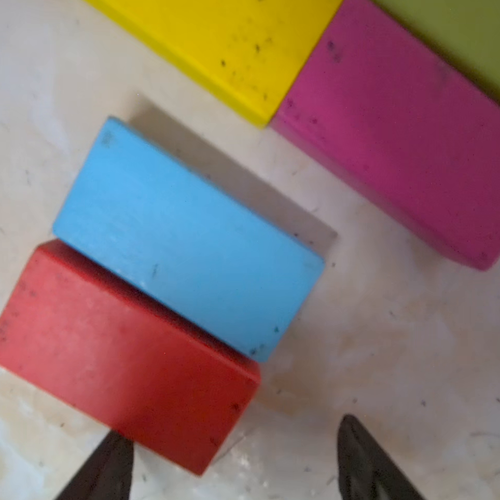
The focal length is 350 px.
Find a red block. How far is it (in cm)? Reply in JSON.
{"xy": [121, 349], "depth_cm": 8.0}
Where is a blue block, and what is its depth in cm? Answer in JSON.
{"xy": [185, 236], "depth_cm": 7.8}
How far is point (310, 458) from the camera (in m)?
0.104
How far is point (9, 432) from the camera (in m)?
0.101
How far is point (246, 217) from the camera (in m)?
0.078
